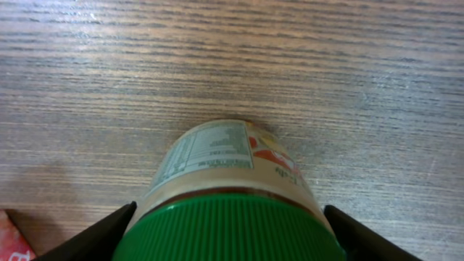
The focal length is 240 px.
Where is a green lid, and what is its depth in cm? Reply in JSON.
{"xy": [218, 227], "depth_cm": 4.9}
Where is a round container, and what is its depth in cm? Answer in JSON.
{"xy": [228, 209], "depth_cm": 5.2}
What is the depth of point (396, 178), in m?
0.126
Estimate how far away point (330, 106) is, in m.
0.112
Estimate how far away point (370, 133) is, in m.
0.117
